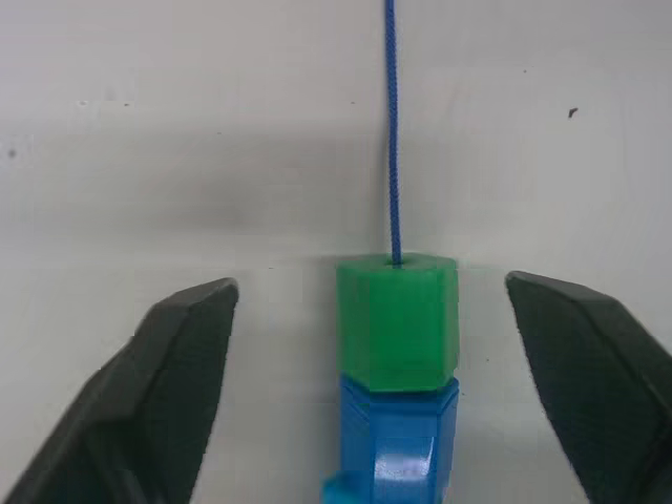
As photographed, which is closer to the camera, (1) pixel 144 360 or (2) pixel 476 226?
(1) pixel 144 360

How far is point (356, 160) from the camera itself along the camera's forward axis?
0.11 m

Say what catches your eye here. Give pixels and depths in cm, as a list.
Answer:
- green cube [397, 321]: 9.6 cm

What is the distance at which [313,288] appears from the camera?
0.390 feet

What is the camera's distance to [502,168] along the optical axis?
0.11m

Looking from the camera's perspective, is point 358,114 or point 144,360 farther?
point 358,114

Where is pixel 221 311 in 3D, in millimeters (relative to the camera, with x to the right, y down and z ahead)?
(-25, 13, 91)

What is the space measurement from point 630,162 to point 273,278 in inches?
4.12

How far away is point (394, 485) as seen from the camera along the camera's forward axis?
0.10 meters

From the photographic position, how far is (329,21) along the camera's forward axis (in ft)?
0.35

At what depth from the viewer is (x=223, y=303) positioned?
93 mm

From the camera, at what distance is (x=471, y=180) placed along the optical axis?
0.11 meters

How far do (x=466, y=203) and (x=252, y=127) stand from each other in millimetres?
63

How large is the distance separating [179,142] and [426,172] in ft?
0.23

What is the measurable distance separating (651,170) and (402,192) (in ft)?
0.23

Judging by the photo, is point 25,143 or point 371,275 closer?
point 371,275

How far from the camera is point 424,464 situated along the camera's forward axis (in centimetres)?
9.7

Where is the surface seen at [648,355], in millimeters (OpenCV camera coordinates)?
(47, 16, 62)
